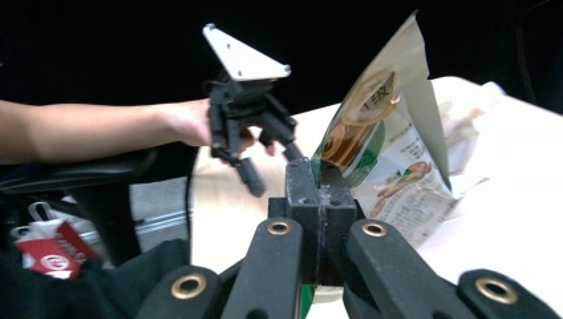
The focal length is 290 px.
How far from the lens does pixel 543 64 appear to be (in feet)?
4.199

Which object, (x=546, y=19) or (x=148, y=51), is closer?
(x=148, y=51)

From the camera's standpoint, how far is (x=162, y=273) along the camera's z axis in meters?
0.389

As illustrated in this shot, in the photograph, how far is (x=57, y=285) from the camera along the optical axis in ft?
1.140

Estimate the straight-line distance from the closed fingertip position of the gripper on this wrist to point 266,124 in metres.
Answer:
0.234

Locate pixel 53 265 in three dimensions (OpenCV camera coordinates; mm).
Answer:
(-863, 398, 1088)

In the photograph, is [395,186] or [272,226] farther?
[395,186]

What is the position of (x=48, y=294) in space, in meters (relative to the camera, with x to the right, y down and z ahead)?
(-0.258, 0.149, 0.318)

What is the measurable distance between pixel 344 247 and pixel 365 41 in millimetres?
1160

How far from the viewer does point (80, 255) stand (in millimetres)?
1112

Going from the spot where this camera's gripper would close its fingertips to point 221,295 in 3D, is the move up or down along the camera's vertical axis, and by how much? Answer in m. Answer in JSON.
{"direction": "down", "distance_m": 0.019}

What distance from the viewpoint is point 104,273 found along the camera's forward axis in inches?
16.08

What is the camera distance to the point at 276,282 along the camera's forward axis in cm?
5.4

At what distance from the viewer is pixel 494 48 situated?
1313mm

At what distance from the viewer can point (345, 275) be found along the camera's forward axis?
7.6 centimetres

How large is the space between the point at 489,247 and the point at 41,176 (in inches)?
23.36

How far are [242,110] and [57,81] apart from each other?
41.08 inches

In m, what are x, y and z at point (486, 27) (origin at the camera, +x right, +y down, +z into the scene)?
(0.897, -0.580, 1.244)

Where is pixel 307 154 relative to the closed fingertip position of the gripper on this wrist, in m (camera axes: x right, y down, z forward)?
(0.037, -0.018, 0.377)

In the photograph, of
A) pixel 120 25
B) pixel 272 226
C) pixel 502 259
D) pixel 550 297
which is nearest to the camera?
pixel 272 226

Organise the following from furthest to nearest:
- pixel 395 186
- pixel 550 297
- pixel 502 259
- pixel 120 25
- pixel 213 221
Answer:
pixel 120 25
pixel 213 221
pixel 502 259
pixel 550 297
pixel 395 186

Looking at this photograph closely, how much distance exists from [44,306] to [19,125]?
9.84 inches

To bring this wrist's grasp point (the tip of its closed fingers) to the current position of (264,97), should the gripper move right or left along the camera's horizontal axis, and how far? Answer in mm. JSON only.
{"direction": "left", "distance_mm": 28}

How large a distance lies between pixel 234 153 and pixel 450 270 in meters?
0.240

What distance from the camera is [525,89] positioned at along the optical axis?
138.0 cm

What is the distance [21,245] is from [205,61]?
2.994ft

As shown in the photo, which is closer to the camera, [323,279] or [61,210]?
[323,279]
